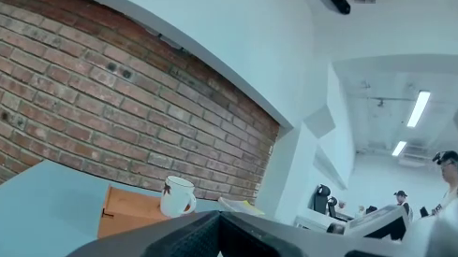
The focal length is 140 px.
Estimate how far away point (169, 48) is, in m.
0.563
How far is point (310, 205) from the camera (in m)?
1.799
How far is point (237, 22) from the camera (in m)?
0.586
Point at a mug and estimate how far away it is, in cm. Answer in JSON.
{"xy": [177, 195], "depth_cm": 31.5}
